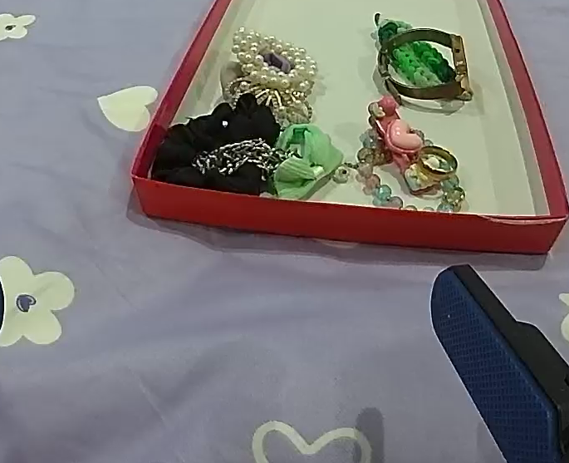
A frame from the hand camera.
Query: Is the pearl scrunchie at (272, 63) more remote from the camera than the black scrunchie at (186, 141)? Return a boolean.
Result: true
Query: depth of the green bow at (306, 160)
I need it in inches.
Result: From where the picture was taken, the green bow at (306, 160) is about 10.4 in away.
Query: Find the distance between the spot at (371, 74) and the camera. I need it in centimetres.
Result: The camera sees the spot at (371, 74) at a depth of 32.6 cm.
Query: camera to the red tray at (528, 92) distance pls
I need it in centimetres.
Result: The red tray at (528, 92) has a depth from the camera of 27.6 cm.
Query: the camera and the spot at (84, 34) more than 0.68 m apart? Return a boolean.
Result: false
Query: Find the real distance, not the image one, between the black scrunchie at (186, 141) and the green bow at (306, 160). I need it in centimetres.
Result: As the crow flies, the black scrunchie at (186, 141) to the green bow at (306, 160) is 6.3 cm.
